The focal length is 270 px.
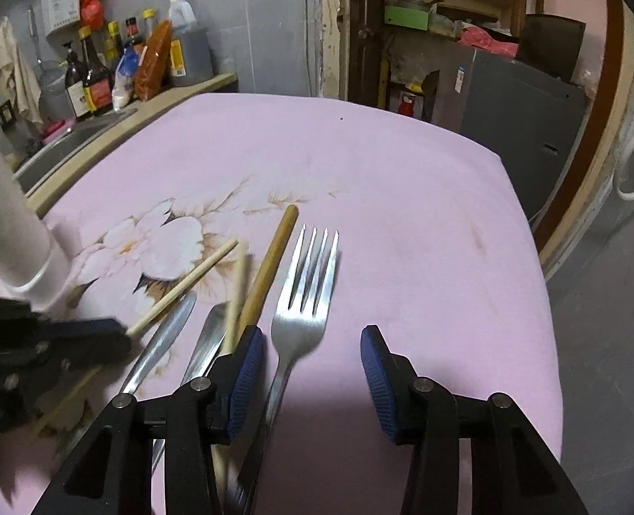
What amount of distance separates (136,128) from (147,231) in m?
0.311

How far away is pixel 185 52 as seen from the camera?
1.367 feet

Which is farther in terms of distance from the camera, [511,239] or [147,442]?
[511,239]

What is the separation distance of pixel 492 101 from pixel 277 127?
2.687 ft

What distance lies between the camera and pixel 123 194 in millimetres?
203

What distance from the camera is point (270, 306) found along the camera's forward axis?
135 millimetres

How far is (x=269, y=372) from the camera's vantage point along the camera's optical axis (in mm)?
112

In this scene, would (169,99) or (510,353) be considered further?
(169,99)

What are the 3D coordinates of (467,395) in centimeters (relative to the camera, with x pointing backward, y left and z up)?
(-10.0, -7.0, -6.3)

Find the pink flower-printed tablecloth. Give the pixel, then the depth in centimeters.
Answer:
(422, 215), 17.7 centimeters

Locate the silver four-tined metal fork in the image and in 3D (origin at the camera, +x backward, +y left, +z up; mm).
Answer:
(309, 286), at (-142, 4, -15)

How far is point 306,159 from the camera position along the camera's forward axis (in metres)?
0.220

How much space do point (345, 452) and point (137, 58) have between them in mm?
770

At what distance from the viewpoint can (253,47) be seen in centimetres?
47.2

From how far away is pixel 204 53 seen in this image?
0.450 m

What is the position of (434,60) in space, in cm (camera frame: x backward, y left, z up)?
(-125.4, -74.3, 123.0)

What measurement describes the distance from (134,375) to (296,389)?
0.084 meters

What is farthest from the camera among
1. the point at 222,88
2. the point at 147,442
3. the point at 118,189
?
the point at 222,88

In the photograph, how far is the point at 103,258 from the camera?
15.3 centimetres
